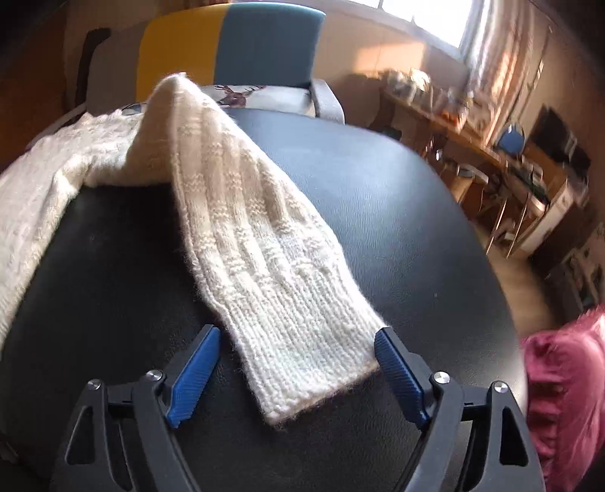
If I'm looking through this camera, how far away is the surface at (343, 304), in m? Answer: about 0.134 m
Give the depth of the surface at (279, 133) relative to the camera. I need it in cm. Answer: about 30.0 cm
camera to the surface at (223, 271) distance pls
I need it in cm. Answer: about 13.5 cm
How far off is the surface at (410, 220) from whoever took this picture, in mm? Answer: about 225 mm
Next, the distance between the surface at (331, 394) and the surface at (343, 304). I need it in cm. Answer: about 5.3 cm
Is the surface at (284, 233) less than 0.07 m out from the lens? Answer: nope
